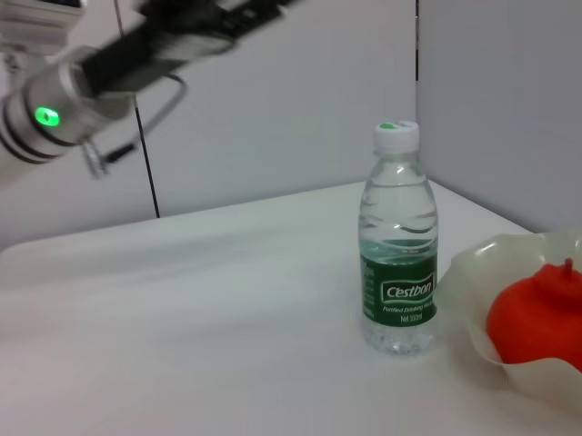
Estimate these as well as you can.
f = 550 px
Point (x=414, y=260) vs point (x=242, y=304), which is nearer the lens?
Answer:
Point (x=414, y=260) is in front.
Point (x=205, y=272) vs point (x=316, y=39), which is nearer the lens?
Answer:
Point (x=205, y=272) is in front.
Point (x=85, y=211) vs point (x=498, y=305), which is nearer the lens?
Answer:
Point (x=498, y=305) is in front.
